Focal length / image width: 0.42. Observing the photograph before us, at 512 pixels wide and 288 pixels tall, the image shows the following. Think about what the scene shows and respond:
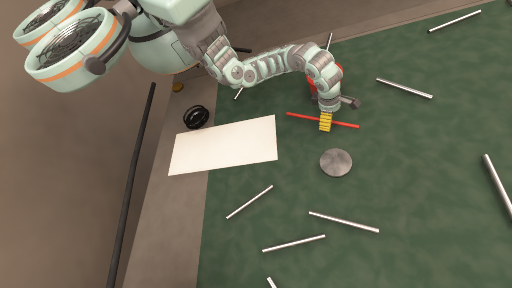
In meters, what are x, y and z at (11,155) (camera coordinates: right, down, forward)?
(-1.060, 0.050, 0.967)

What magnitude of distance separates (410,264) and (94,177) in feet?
5.01

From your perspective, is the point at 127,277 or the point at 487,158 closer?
the point at 487,158

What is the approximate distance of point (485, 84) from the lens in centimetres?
69.1

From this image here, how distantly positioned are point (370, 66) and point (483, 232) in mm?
614

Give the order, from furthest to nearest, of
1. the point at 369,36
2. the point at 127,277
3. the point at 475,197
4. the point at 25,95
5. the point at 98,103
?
the point at 98,103 → the point at 25,95 → the point at 369,36 → the point at 127,277 → the point at 475,197

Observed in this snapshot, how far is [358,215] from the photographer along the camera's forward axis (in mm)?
621

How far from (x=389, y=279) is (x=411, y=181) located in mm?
263

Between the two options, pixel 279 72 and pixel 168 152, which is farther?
pixel 168 152

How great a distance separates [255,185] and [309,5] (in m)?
2.38

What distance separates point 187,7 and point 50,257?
1.28 meters

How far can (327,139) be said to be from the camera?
30.03 inches

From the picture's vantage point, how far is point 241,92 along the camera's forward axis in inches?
39.58

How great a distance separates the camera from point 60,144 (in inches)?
45.65

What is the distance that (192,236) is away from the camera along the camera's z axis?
2.431ft

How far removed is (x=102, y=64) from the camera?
484mm

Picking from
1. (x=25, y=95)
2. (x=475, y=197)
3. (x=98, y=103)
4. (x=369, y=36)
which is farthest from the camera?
(x=98, y=103)

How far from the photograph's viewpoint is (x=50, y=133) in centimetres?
112.4

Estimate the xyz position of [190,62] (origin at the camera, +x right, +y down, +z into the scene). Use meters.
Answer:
(-0.225, -0.279, 0.764)

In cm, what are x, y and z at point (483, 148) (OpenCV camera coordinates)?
(62.1, 1.2, 60.8)

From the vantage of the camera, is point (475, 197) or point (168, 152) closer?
point (475, 197)

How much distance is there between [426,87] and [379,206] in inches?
17.62

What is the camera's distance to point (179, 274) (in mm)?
693
